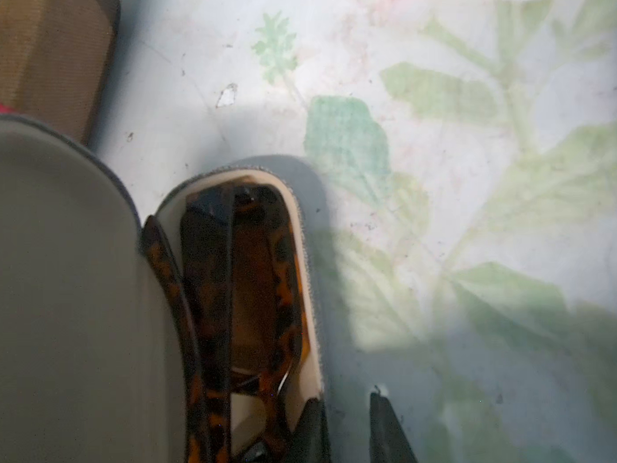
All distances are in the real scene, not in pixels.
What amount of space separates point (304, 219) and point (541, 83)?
0.317ft

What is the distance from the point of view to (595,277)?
0.081m

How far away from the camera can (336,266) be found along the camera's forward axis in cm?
11.4

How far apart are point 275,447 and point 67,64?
16.4 centimetres

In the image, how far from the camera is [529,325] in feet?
0.281

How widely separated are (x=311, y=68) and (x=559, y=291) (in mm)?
124

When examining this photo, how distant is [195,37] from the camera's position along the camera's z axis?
165 millimetres

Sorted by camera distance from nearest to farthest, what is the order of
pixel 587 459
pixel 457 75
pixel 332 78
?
1. pixel 587 459
2. pixel 457 75
3. pixel 332 78

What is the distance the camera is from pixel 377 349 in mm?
103

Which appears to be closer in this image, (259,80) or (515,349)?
(515,349)

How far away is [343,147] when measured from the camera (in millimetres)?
121

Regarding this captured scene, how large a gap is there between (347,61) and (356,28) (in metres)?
0.014

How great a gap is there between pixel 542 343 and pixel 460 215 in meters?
0.044

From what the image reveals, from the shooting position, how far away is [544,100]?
0.309 feet

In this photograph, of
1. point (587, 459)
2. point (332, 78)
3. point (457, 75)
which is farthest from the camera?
point (332, 78)

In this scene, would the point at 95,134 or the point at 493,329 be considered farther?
the point at 95,134

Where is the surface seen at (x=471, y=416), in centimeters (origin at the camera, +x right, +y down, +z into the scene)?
(5.2, 5.5, 8.8)

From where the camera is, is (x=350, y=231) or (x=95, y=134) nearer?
(x=350, y=231)

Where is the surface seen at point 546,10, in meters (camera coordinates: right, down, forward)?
(0.086, -0.074, 0.099)

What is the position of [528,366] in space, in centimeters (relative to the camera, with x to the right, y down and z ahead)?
(6.8, 3.9, 8.4)

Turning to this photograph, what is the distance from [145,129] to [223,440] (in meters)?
0.146

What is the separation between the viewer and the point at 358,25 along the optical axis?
128 millimetres

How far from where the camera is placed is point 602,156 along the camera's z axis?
0.085m
